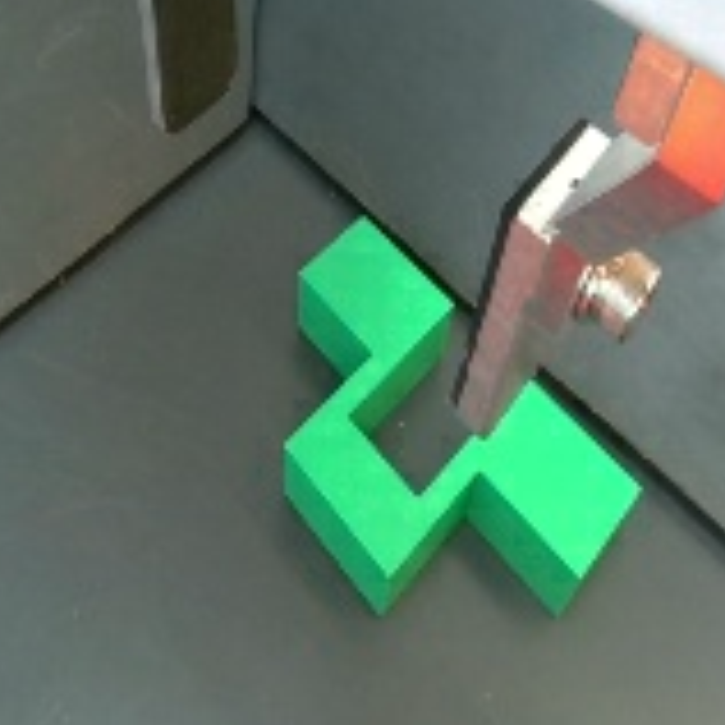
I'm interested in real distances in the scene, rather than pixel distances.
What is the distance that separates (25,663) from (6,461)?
7.6 centimetres

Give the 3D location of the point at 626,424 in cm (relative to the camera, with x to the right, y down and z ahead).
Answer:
(12.0, 2.1, 34.6)

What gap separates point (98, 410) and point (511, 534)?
193 mm

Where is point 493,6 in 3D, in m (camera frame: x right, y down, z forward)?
(0.066, -0.136, 0.375)

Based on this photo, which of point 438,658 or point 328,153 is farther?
point 328,153

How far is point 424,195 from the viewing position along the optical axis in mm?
390

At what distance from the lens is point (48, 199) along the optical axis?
356 mm

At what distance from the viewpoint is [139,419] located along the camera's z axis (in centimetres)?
33.4

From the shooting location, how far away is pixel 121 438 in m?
0.328

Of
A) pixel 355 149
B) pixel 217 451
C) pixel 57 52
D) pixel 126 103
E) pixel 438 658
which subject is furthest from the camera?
pixel 355 149

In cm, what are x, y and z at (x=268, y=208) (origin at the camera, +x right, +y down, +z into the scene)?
(-5.4, -6.6, 40.7)

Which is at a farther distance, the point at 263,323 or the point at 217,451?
the point at 263,323

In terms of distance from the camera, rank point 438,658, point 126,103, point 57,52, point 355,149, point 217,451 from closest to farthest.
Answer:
1. point 438,658
2. point 217,451
3. point 57,52
4. point 126,103
5. point 355,149

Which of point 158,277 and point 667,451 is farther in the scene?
point 158,277

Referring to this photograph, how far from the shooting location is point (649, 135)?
0.104m

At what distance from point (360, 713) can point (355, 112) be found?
0.243 meters

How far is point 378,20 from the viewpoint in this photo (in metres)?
0.402

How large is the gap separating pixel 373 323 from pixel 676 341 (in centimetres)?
13.6

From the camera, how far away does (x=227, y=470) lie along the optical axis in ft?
1.072

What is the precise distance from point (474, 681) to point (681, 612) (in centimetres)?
9.4

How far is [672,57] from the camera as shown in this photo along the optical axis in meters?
0.098

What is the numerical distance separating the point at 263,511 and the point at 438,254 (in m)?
0.141

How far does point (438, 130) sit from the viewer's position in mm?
387
